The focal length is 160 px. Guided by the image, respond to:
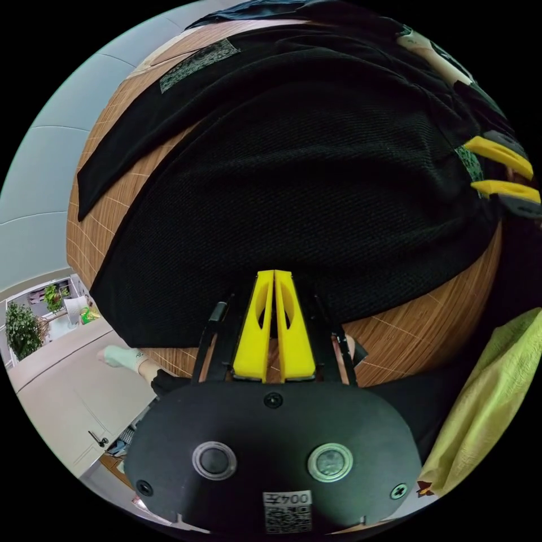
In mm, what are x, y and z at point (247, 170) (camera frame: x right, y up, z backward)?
(-46, 180, -234)

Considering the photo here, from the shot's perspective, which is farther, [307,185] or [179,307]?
[179,307]

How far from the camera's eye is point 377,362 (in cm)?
30.0

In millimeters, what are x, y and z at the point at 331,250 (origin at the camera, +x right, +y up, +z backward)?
(91, 41, -246)

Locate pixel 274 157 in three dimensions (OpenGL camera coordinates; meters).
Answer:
(0.000, 0.196, -0.220)

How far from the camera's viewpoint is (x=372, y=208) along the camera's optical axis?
21.7 centimetres

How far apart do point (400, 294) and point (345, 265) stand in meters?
0.124

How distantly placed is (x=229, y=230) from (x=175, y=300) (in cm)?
21.1

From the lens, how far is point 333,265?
25.1cm

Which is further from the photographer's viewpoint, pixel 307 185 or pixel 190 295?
pixel 190 295

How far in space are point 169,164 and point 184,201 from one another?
0.366ft

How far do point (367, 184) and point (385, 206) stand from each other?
47 millimetres

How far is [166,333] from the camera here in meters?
0.352

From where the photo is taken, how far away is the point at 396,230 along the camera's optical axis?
0.217 metres

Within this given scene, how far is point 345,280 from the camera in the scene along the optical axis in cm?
25.3

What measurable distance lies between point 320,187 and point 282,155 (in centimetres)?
8.4

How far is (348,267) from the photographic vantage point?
0.247 metres

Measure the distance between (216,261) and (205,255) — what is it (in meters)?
0.026

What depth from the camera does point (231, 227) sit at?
265 mm

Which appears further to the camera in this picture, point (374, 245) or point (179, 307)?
point (179, 307)

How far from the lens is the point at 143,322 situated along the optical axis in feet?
1.213
